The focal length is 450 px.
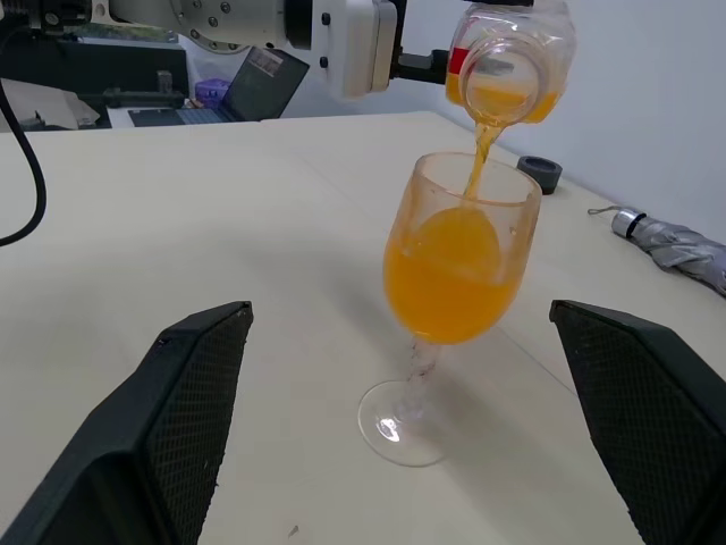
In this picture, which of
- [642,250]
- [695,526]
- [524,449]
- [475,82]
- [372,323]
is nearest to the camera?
[695,526]

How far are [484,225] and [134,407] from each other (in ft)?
0.57

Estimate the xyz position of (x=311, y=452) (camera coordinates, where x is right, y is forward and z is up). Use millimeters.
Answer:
(-28, 268, -109)

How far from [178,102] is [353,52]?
114.1 centimetres

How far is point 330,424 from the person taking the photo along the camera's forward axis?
0.29 meters

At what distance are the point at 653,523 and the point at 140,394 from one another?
0.08 meters

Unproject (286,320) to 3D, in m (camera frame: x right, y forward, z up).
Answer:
(-0.058, 0.362, -0.040)

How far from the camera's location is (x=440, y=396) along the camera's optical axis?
1.036 feet

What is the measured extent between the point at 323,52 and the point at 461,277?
0.14m

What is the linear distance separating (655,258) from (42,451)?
0.60 m

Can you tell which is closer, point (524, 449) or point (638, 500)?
point (638, 500)

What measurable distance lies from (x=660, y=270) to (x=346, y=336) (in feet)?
1.29

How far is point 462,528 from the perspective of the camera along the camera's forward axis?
0.793ft

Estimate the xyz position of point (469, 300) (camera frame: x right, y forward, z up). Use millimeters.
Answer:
(54, 219, -14)

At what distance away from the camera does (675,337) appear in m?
0.07

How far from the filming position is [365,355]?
34.0cm

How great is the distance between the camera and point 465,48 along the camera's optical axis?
21.6 centimetres

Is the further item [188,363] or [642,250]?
[642,250]

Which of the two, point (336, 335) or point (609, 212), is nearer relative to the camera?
point (336, 335)

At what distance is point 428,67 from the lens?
10.54 inches

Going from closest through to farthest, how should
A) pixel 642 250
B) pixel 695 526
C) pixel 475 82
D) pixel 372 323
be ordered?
1. pixel 695 526
2. pixel 475 82
3. pixel 372 323
4. pixel 642 250

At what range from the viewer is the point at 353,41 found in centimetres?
21.8

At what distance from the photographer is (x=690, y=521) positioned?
63mm
